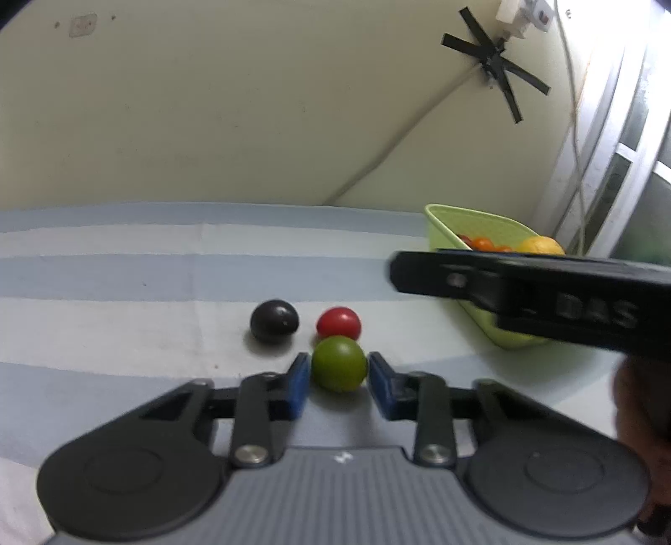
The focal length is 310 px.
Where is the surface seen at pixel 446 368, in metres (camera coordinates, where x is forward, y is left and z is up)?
(0.195, -0.069, -0.053)

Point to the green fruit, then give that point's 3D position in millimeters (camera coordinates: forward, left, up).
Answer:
(339, 364), at (146, 2, -36)

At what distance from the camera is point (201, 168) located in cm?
31.1

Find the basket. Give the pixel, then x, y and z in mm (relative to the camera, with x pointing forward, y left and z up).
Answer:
[444,228], at (253, -86, 50)

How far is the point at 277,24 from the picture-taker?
231mm

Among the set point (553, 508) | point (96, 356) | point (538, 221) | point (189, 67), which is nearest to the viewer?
point (553, 508)

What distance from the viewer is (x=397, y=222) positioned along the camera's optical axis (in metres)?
0.390

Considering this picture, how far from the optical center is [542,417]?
0.219ft

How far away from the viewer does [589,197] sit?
0.449 m

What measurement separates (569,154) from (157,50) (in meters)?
0.665

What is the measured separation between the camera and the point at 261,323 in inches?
6.76

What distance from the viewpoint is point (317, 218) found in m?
0.349

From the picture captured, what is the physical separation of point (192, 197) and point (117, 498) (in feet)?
1.156

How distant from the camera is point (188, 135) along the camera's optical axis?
0.281 metres

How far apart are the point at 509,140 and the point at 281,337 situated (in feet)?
1.551

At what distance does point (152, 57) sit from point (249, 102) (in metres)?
0.125

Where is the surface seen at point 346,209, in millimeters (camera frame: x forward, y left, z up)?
(391, -4, 99)

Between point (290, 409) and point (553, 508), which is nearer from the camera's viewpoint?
point (553, 508)
